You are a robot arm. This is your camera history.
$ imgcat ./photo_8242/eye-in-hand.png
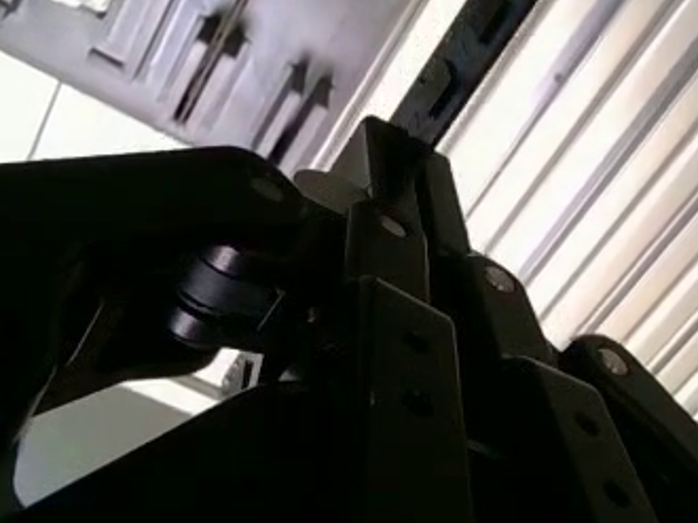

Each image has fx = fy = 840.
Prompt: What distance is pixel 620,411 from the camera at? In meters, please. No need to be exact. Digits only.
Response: 0.11

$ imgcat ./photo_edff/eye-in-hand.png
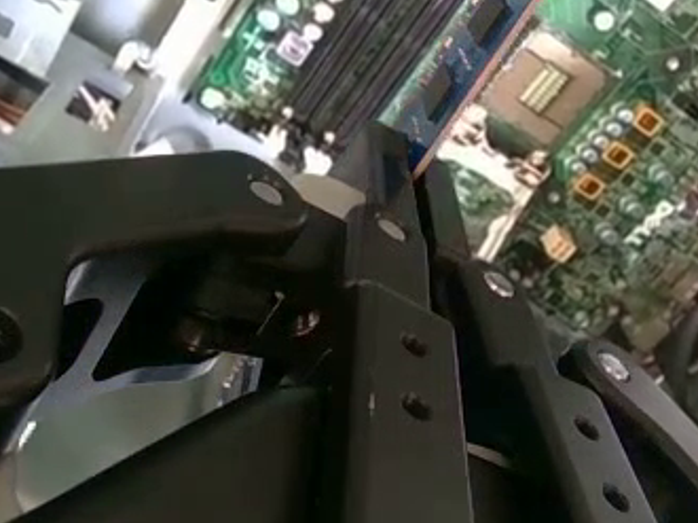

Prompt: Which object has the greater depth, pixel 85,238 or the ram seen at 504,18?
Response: ram seen at 504,18

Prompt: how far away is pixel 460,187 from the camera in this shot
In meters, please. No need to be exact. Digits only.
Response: 0.36

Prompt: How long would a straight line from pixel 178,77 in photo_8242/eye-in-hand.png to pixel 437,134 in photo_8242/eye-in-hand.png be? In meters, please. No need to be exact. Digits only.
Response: 0.15

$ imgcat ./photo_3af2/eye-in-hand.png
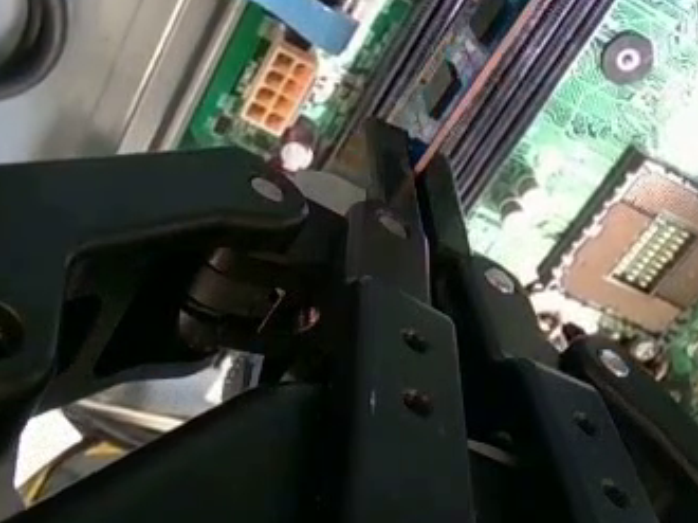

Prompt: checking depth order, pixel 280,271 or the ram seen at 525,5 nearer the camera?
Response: pixel 280,271

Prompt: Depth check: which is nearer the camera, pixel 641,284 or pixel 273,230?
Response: pixel 273,230

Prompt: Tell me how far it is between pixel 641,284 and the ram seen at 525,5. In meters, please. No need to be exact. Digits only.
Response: 0.09

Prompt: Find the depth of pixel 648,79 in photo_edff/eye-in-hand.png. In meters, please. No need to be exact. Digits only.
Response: 0.34

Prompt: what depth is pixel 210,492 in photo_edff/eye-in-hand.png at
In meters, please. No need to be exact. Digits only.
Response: 0.07

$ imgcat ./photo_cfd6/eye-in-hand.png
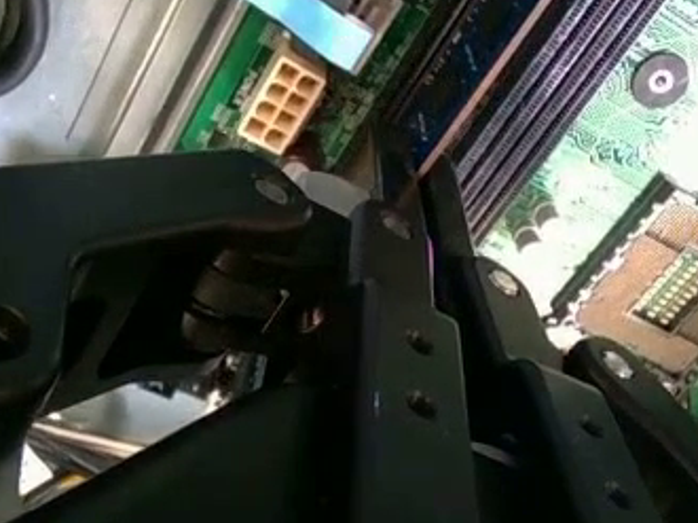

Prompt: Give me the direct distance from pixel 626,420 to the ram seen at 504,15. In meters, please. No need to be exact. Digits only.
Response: 0.07

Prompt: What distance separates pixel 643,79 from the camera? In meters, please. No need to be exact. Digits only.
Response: 0.17

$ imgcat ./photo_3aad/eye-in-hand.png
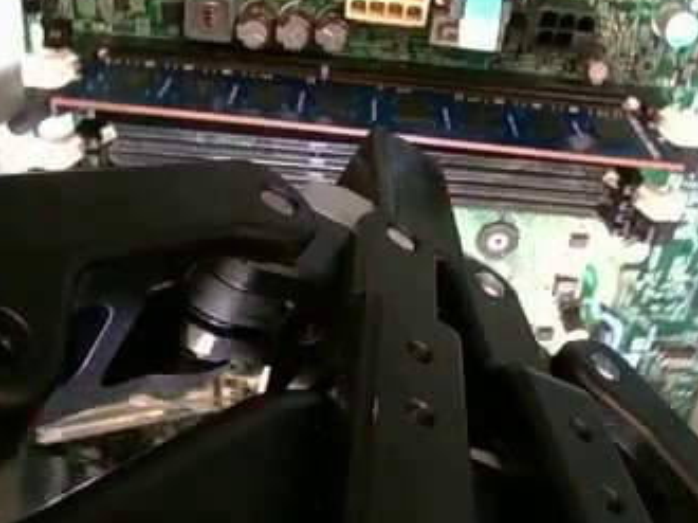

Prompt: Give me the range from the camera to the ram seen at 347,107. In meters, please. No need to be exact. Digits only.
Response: 0.18

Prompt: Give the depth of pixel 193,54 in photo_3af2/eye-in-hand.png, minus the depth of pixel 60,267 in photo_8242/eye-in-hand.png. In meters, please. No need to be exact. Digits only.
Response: 0.11

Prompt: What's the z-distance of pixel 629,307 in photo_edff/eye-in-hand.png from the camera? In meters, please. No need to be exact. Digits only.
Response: 0.40

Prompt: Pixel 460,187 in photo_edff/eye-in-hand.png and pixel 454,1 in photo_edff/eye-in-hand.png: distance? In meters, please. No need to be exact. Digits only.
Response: 0.08

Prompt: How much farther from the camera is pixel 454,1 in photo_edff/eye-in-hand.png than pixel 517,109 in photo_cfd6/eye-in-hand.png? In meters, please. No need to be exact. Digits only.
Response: 0.15

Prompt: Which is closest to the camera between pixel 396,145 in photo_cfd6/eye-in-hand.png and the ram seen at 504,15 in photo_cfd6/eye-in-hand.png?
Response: ram seen at 504,15 in photo_cfd6/eye-in-hand.png

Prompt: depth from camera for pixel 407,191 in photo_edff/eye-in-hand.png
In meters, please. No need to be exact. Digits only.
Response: 0.14

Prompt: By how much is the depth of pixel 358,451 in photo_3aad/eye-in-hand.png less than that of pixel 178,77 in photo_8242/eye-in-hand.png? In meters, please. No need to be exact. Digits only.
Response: 0.20

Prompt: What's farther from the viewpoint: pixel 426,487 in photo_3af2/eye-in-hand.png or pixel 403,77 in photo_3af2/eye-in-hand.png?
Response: pixel 403,77 in photo_3af2/eye-in-hand.png

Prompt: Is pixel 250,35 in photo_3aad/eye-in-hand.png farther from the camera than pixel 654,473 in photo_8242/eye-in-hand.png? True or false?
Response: true

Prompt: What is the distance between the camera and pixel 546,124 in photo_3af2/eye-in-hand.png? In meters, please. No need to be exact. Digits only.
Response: 0.19

